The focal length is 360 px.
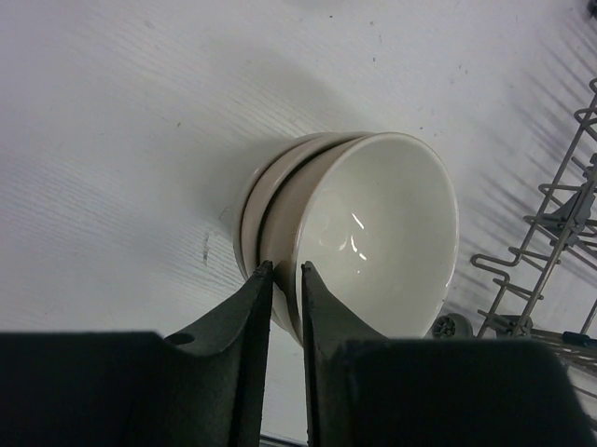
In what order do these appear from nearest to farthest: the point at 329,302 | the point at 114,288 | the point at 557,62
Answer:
the point at 329,302 < the point at 114,288 < the point at 557,62

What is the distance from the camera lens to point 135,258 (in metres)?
0.245

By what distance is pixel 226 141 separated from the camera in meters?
0.250

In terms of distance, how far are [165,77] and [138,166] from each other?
5.9cm

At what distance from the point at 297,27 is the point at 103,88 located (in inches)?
5.24

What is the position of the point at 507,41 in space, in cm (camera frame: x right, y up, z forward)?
(17.6, 16.0, 31.1)

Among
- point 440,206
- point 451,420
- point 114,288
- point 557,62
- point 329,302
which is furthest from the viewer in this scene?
point 557,62

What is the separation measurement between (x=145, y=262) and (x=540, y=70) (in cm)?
37.3

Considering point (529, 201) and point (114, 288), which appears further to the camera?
point (529, 201)

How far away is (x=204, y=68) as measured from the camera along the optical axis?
23.6cm

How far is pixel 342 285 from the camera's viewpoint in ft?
0.679

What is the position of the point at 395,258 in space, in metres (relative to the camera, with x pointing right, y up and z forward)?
(0.050, -0.018, 0.200)

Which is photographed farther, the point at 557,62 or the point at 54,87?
the point at 557,62

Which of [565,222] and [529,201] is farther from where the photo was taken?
[529,201]

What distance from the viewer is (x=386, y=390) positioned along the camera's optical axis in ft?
0.104

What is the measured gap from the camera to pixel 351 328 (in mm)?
77

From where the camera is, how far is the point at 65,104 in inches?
8.48

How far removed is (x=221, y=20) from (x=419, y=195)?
170mm

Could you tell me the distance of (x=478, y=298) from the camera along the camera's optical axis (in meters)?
0.353

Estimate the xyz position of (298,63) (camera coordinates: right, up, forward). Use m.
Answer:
(-0.005, 0.115, 0.256)

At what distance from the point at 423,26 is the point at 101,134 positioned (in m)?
0.248

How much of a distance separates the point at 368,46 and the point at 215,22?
0.113m

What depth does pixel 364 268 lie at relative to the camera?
20.6cm
